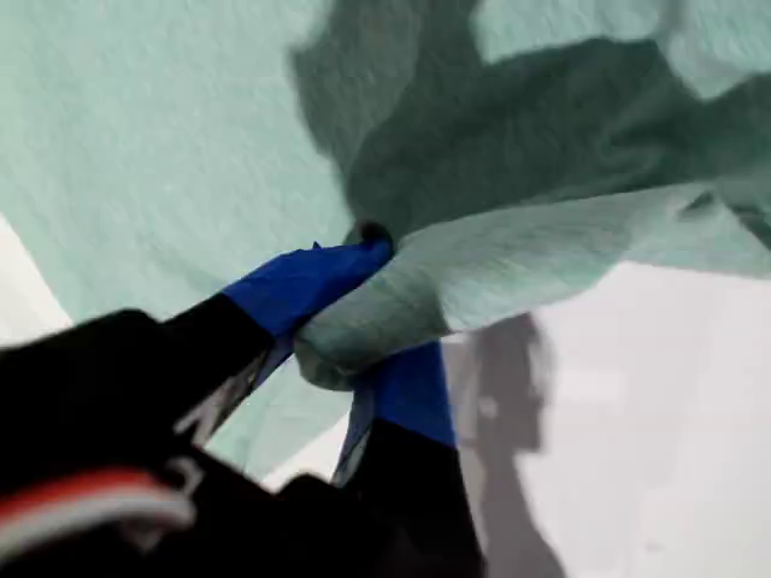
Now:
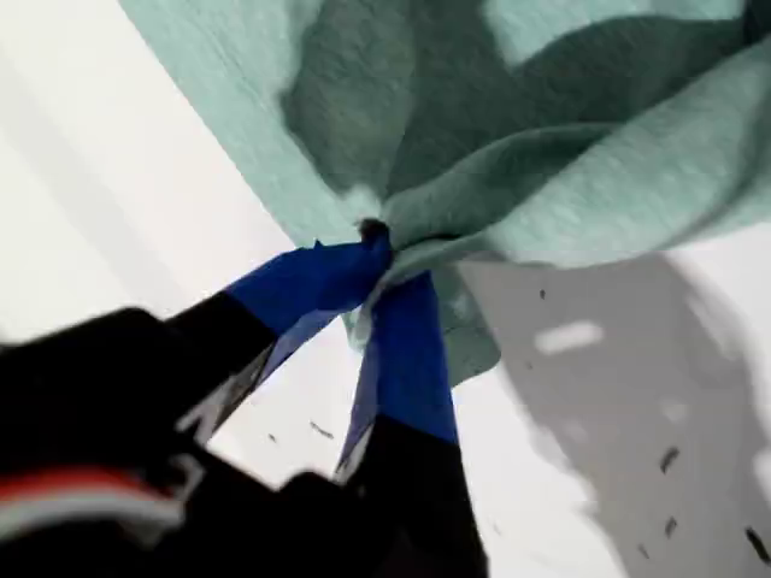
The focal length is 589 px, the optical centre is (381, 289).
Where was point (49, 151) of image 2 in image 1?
out of view
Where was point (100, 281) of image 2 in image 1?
out of view
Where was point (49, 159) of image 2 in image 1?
out of view
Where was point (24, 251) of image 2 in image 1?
out of view
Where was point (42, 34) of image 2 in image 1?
out of view
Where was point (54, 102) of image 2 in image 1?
out of view
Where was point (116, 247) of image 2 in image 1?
out of view
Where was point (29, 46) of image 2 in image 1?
out of view
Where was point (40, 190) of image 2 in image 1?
out of view
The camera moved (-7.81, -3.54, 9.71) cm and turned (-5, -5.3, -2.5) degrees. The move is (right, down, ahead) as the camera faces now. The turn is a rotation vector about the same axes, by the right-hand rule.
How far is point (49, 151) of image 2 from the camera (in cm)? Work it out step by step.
Match in image 1: out of view, so can't triangulate
Depth ~ 24.0 cm
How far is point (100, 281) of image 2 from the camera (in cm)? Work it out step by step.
Match in image 1: out of view, so can't triangulate
Depth ~ 27.5 cm
